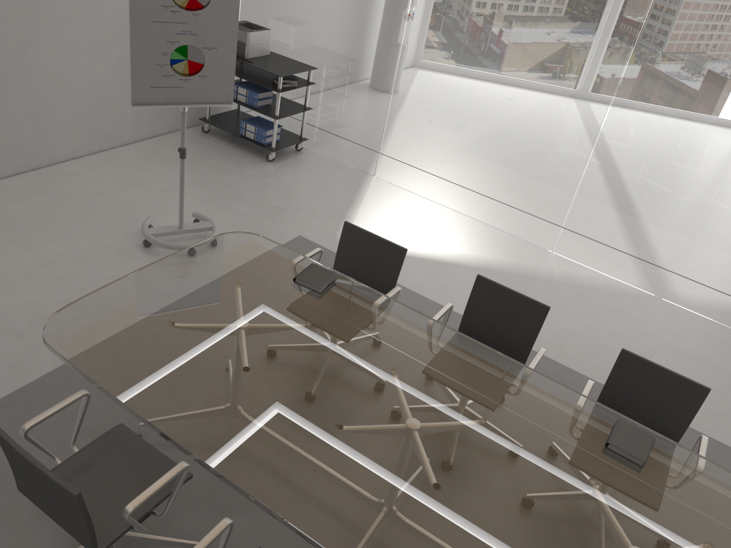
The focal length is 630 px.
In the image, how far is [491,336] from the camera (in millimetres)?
3485

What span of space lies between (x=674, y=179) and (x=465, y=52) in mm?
1961

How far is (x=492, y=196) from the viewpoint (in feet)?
18.7

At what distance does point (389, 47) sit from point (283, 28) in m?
1.20

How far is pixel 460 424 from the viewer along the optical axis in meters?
2.56

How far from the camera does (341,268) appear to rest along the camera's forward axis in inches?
148

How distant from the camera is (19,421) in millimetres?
3071

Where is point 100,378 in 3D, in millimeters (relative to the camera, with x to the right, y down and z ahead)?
(-1016, 401, 2425)

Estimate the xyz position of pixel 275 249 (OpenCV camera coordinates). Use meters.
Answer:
(-0.49, -0.13, 3.43)

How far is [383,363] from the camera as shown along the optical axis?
2795 mm

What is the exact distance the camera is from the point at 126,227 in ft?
15.4

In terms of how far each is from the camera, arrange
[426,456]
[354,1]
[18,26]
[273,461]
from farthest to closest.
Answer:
[354,1], [18,26], [426,456], [273,461]

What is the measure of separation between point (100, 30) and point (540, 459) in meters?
4.76

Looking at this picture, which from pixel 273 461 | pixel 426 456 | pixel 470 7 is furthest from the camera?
pixel 470 7

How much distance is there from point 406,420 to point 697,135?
3492mm

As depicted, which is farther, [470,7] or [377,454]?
[470,7]

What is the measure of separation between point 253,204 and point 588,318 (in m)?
2.85

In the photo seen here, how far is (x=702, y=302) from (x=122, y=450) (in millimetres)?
4494

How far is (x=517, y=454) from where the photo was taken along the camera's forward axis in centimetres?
248

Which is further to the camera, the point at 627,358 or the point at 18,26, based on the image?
the point at 18,26

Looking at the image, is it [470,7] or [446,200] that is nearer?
[470,7]

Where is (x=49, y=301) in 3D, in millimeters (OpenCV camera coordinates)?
(-1924, 167, 3855)

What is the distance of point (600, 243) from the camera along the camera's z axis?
533 cm
